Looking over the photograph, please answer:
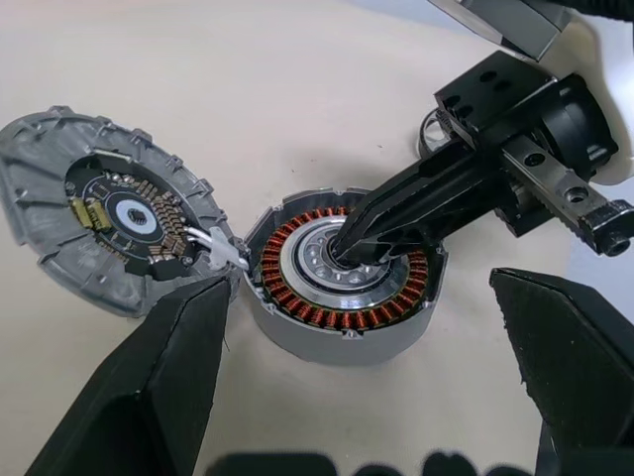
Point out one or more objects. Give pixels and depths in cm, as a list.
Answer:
- lid (98, 232): 10.8 cm

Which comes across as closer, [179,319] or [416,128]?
[179,319]

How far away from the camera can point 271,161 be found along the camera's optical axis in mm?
238

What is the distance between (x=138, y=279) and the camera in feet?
0.35

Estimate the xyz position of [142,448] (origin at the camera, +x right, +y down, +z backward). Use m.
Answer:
(-0.028, 0.034, -0.062)

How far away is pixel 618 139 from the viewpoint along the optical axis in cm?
11.5

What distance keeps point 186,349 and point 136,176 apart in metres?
0.08

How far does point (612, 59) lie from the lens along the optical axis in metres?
0.10

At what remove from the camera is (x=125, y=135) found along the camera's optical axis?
138mm

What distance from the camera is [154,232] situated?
0.413 feet

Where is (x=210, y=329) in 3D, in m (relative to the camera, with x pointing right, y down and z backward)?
(-0.025, 0.021, -0.092)

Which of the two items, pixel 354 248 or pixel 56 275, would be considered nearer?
pixel 56 275

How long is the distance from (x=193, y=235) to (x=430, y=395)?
0.344 ft

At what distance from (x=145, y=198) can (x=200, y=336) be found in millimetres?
69

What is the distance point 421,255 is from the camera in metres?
0.16

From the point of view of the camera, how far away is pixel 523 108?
0.12 meters

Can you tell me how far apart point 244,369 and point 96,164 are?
0.09m

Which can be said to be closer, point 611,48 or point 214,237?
point 611,48
